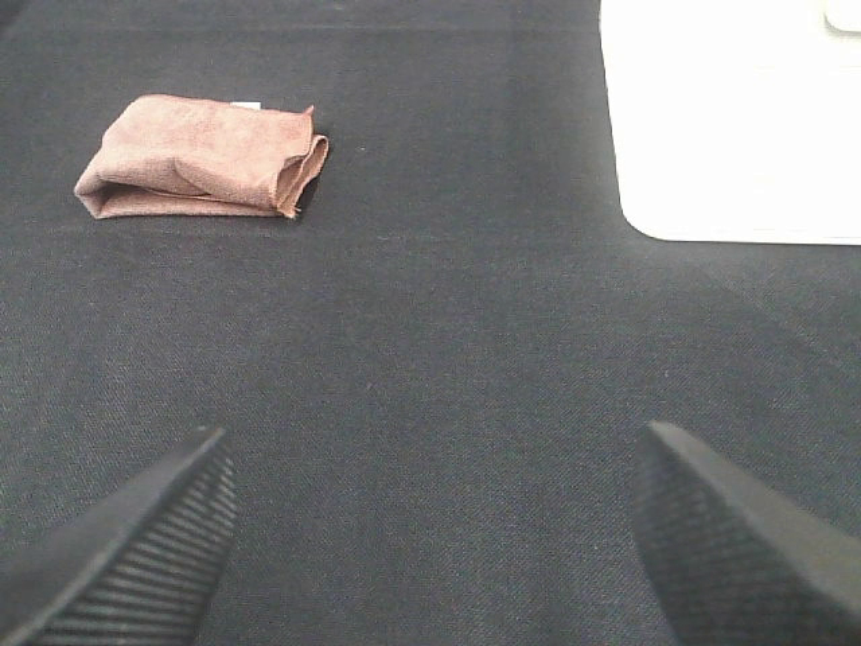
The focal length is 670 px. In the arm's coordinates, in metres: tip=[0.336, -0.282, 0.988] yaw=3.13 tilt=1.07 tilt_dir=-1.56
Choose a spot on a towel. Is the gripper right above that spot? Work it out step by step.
Towel: pixel (178, 155)
Going straight down, the gripper lands: below the image
Gap right in the image ≈ -0.179 m
Gap up in the image ≈ 0.342 m
Image right, in the arm's axes = (cos(yaw), sin(yaw)) = (cos(3.13), sin(3.13)) = (-1.000, 0.012)
Image up, in the arm's axes = (-sin(yaw), cos(yaw)) = (-0.012, -1.000)
Move = gap right × image right + gap up × image up = -0.179 × (-1.000, 0.012) + 0.342 × (-0.012, -1.000) = (0.175, -0.344) m
Goal = tip + move = (0.336, -0.282) + (0.175, -0.344) = (0.511, -0.626) m
Length of the move = √(0.175² + (-0.344)²) = 0.386 m
Lined up (within 0.02 m)? 0.386 ≥ 0.02, so no
